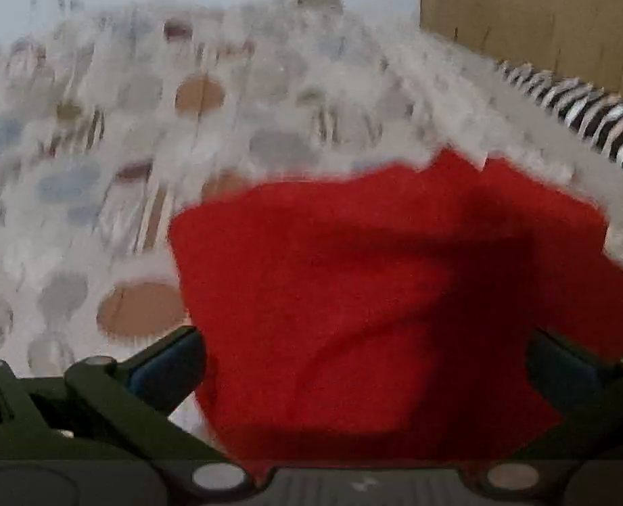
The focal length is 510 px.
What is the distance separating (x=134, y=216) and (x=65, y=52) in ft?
1.056

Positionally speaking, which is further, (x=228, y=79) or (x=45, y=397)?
(x=228, y=79)

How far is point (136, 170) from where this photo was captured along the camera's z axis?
1.474ft

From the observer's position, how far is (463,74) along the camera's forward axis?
0.631 meters

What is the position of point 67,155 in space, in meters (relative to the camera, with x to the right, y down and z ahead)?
(-0.259, -0.097, 0.479)

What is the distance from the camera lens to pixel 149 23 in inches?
24.35

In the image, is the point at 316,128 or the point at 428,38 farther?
the point at 428,38

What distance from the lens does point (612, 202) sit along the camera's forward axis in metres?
0.389

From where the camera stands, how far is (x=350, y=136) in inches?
20.28

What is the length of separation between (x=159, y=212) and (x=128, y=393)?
332mm

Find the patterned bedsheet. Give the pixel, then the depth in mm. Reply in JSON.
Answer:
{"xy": [23, 174], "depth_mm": 453}

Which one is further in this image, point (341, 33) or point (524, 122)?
point (341, 33)

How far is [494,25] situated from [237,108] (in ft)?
3.130

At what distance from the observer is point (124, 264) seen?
1.166 feet

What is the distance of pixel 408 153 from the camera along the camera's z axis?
49.3 cm

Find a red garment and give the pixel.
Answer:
(402,282)

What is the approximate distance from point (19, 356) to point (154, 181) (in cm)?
21.0

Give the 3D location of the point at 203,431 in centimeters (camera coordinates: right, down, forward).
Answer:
(-5.6, 9.2, 24.3)

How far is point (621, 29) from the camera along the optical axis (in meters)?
0.776
